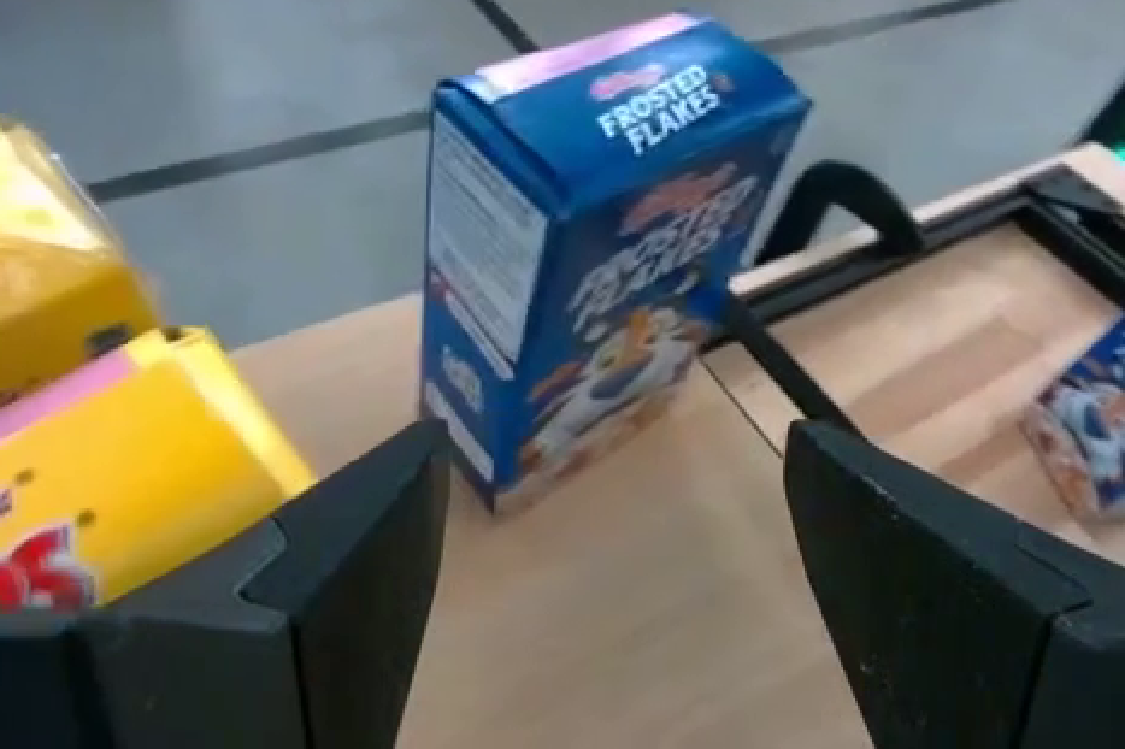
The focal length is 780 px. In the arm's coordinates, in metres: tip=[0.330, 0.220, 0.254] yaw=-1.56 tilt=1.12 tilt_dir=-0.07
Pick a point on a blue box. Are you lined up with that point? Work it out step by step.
Blue box: pixel (601, 244)
Going straight down, the gripper lands at: (529, 719)
Error right in the picture ≈ 0.000 m
Error up in the picture ≈ 0.054 m
Picture right, in the arm's axes = (cos(yaw), sin(yaw)) = (cos(-1.56), sin(-1.56)) = (0.011, -1.000)
Picture up, in the arm's axes = (-sin(yaw), cos(yaw)) = (1.000, 0.011)
Move = error right · picture right + error up · picture up = 0.000 · (0.011, -1.000) + 0.054 · (1.000, 0.011) = (0.054, 0.001) m
Goal = tip + move = (0.330, 0.220) + (0.054, 0.001) = (0.384, 0.221) m
Distance to move = √(0.054² + 0.001²) = 0.054 m
Lined up (within 0.02 m)? 0.054 ≥ 0.02, so no
